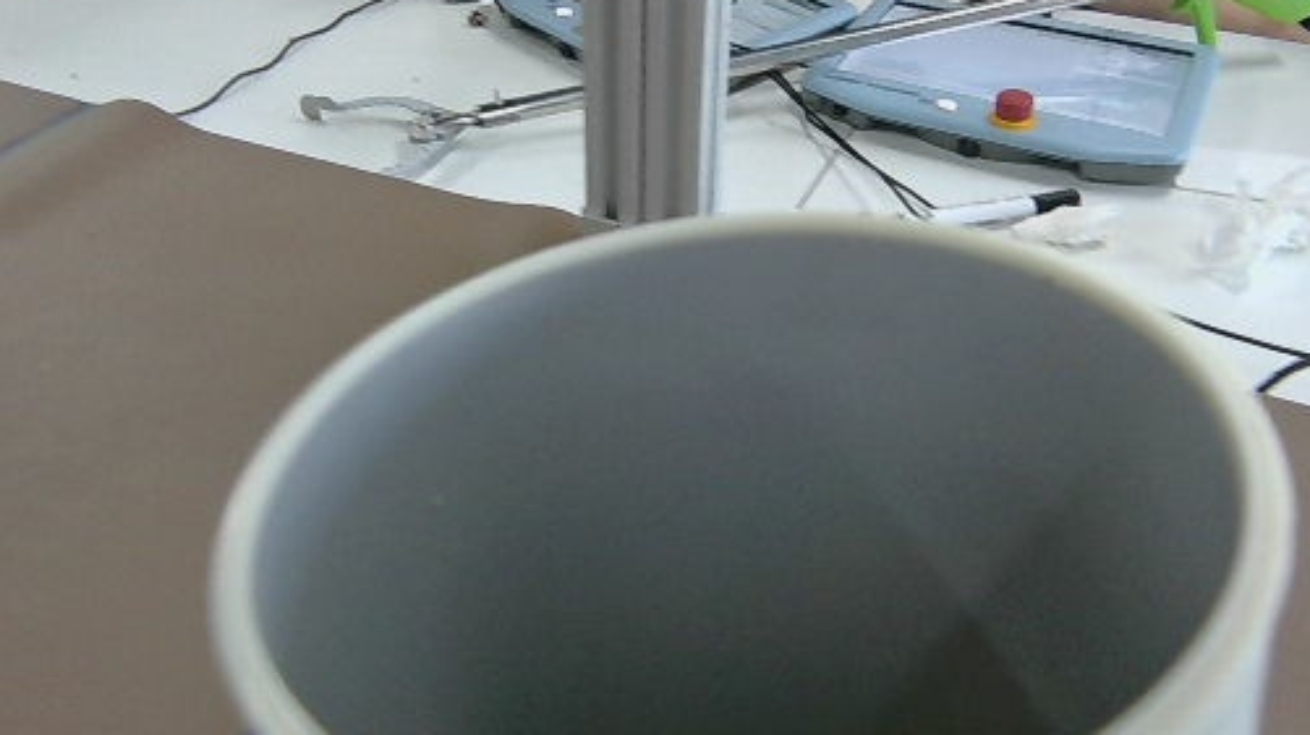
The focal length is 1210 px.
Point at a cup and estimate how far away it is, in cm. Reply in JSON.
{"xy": [728, 524], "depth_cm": 13.7}
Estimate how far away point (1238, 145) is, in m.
0.94
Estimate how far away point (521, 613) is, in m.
0.13
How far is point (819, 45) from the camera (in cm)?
97.6
